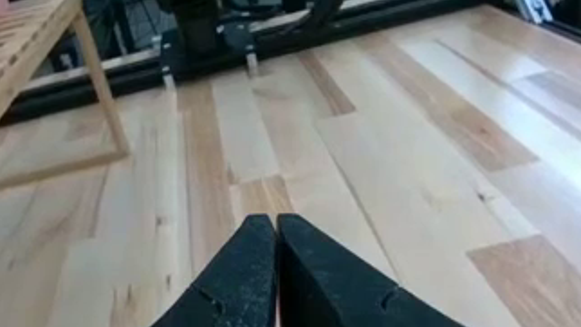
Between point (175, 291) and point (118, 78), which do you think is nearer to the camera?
point (175, 291)

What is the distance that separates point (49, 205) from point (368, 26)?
1.487 ft

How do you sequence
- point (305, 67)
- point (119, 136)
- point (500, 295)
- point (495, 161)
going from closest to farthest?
1. point (500, 295)
2. point (495, 161)
3. point (119, 136)
4. point (305, 67)

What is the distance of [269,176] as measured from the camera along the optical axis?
48.2 centimetres

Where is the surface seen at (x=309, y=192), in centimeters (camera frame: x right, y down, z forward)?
(1.3, 2.2, 45.1)

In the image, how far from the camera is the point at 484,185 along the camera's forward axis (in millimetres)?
420

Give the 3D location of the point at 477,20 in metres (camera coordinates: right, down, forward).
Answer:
(0.222, -0.172, 0.727)

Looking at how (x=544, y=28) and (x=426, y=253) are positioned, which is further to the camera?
(x=544, y=28)

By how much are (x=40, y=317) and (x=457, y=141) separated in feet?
1.10

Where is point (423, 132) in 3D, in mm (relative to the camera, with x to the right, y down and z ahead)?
(108, -26, 502)

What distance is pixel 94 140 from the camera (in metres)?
0.62

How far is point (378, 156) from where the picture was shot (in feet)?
1.58

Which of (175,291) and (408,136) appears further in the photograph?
(408,136)

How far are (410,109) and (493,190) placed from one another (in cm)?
15.2

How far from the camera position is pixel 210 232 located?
427 millimetres

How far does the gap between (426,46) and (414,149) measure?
0.24m

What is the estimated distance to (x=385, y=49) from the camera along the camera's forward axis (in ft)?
2.30

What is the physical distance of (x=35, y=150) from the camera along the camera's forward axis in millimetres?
623

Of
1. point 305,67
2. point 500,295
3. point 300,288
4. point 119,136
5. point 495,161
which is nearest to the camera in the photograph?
point 300,288

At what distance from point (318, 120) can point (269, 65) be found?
0.20 m

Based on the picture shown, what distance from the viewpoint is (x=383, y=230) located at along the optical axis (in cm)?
39.5

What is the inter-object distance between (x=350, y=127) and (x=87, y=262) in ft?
0.84

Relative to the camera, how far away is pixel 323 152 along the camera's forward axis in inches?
19.80
